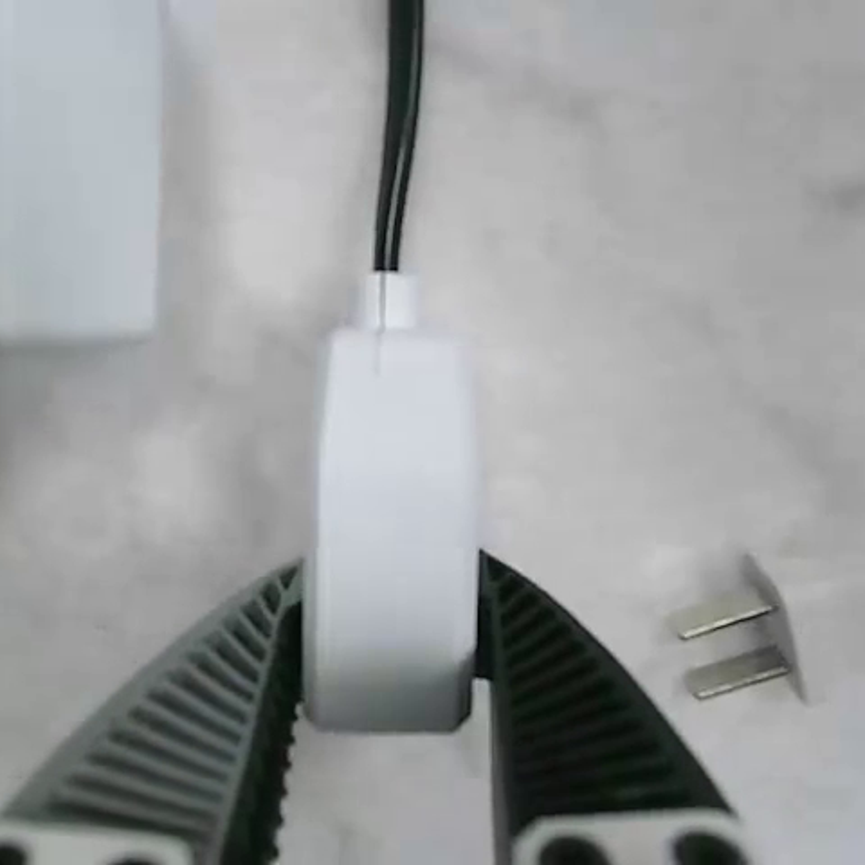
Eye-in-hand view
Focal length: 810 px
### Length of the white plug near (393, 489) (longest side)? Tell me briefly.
About 6 centimeters.

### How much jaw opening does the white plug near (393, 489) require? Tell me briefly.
Looks like 2 centimeters.

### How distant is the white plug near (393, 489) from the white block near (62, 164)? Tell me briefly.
Around 5 centimeters, point to point.

